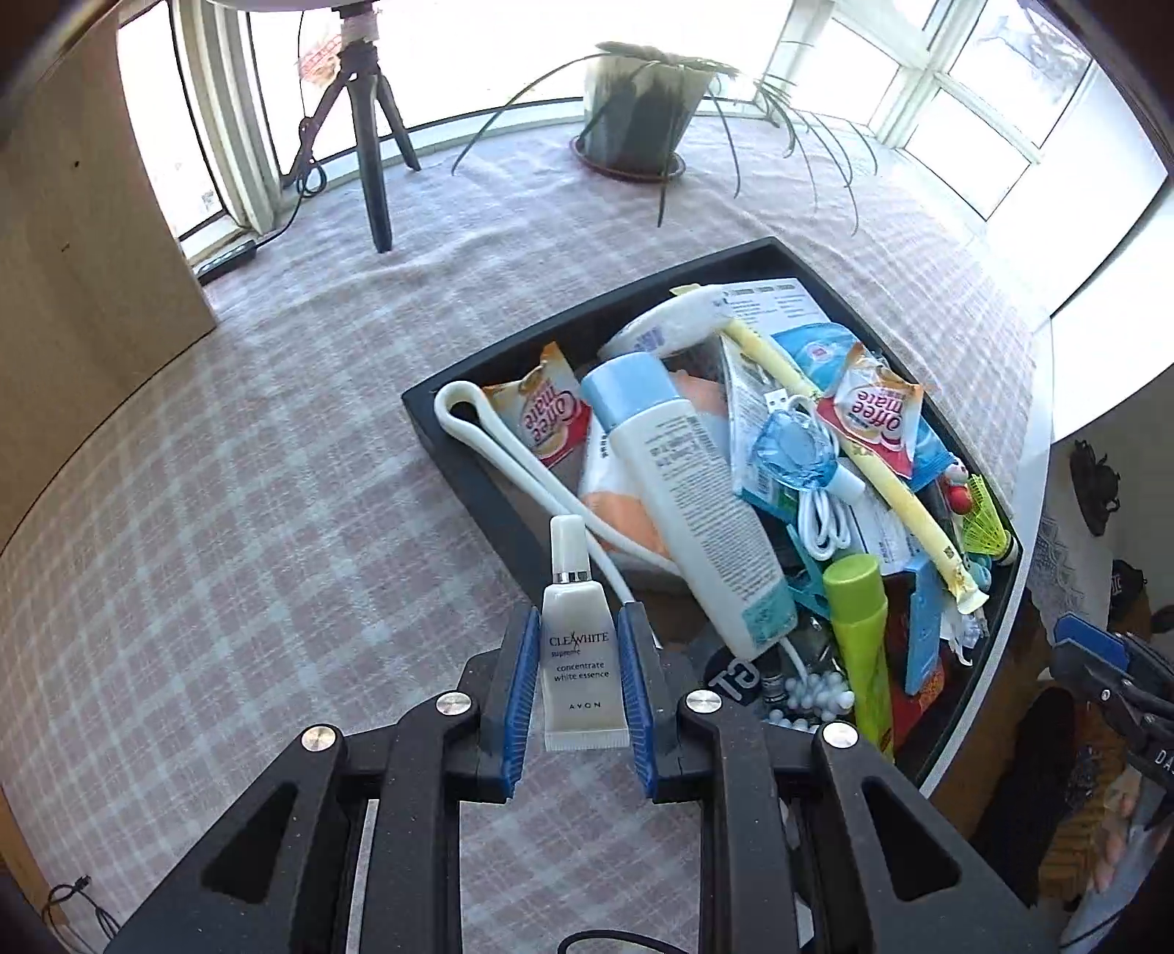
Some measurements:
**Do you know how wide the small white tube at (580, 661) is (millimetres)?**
18

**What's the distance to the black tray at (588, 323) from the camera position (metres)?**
0.239

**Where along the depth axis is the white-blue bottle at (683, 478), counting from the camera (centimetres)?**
17.2

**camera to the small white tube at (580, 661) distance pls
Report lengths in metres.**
0.105

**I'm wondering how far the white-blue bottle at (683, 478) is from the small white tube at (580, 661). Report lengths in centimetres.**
9.1

